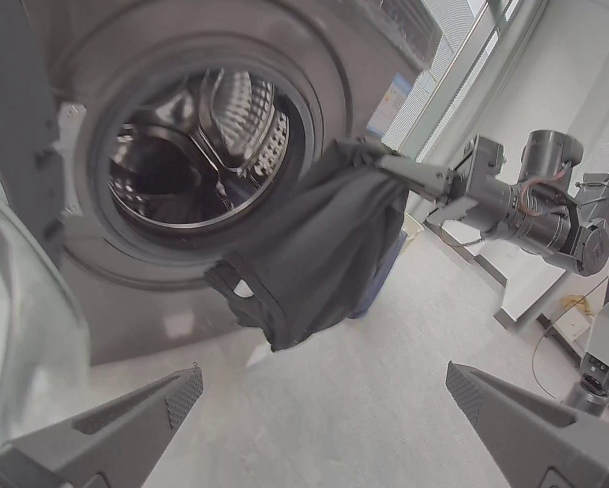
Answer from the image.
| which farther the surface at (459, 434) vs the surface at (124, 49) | the surface at (459, 434) |
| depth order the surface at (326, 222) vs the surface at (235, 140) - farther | the surface at (235, 140) |
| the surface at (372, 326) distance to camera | 0.97 metres |
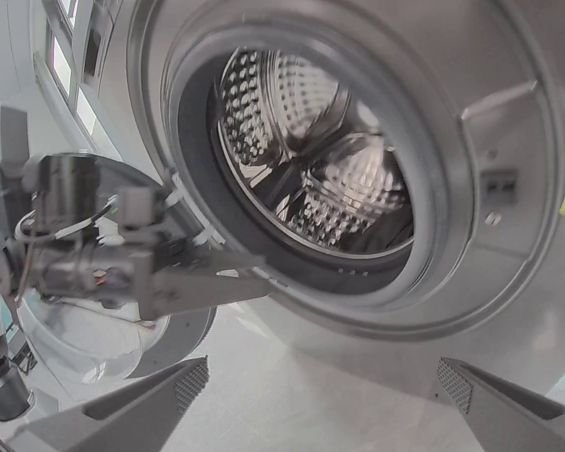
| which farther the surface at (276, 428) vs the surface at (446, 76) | the surface at (276, 428) |
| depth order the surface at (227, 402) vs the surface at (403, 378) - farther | the surface at (227, 402) |
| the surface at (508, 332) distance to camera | 0.15 metres |
